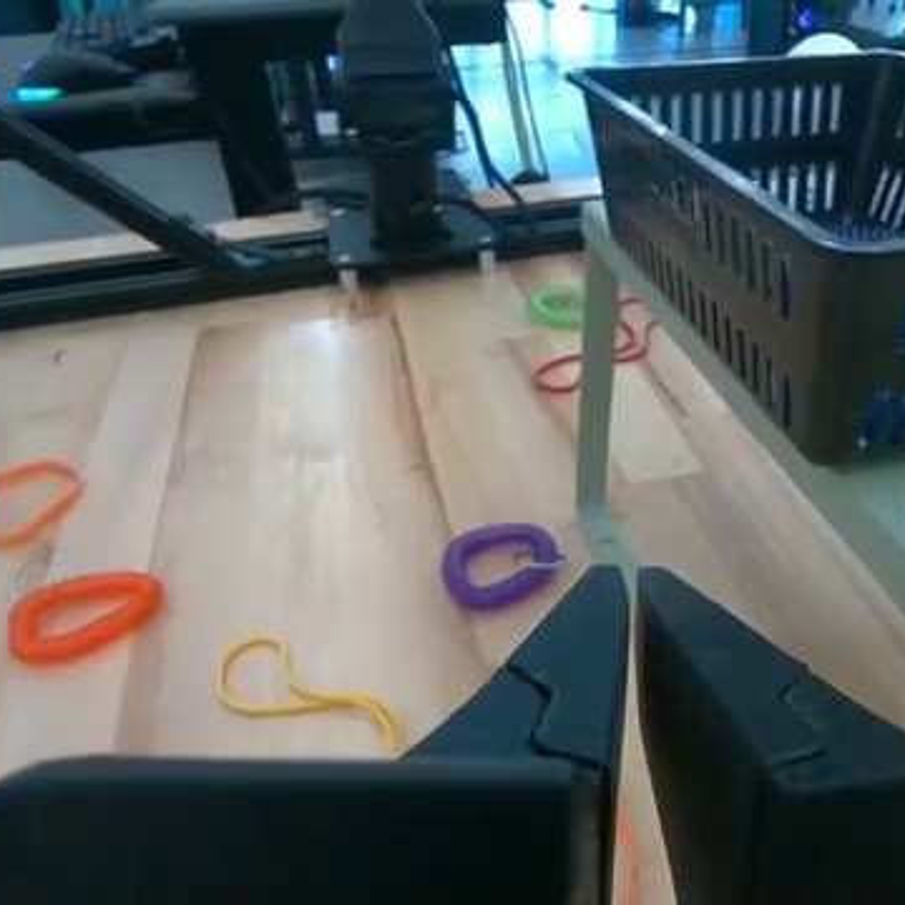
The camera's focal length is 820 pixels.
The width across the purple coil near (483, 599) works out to 2 in.
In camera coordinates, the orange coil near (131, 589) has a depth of 14 in.
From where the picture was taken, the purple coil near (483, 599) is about 14 in away.
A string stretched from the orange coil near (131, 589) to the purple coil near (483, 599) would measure 6 in.
